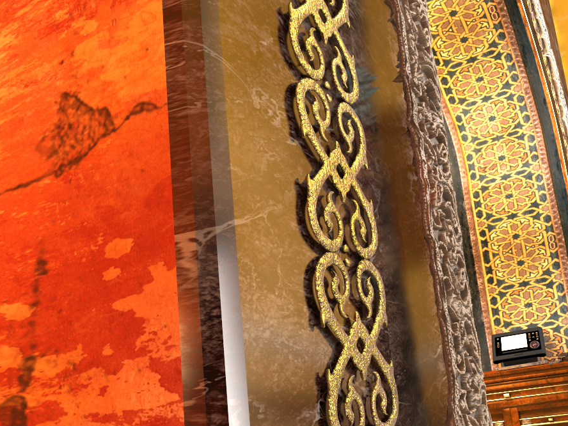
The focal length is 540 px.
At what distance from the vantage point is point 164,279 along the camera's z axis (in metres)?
0.81

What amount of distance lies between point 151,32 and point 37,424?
611 mm

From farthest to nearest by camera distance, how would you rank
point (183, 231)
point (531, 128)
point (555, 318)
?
point (531, 128), point (555, 318), point (183, 231)

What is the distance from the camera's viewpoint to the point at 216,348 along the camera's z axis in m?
0.76

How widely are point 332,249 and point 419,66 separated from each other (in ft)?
2.00

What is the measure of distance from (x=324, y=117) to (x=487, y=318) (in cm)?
415

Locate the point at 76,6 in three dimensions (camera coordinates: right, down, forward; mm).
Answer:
(-336, -338, 1052)

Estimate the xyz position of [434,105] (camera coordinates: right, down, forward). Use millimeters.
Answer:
(374, -278, 1375)

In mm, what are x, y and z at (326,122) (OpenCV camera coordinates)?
(80, -176, 1092)

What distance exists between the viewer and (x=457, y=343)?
113 centimetres

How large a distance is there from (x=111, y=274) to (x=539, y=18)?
178 inches

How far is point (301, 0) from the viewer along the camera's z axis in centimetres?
116

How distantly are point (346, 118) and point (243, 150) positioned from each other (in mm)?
378

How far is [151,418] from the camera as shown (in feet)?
2.55

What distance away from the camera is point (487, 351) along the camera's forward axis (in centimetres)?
463

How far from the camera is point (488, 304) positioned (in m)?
4.71

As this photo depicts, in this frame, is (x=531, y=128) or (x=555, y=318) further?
(x=531, y=128)

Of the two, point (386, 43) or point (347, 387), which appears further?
point (386, 43)

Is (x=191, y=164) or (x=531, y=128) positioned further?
(x=531, y=128)

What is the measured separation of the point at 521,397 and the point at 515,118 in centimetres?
253

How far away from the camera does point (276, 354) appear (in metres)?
0.82

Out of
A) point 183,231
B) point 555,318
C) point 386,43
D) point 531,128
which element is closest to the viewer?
point 183,231

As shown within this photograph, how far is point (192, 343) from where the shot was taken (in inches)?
30.0
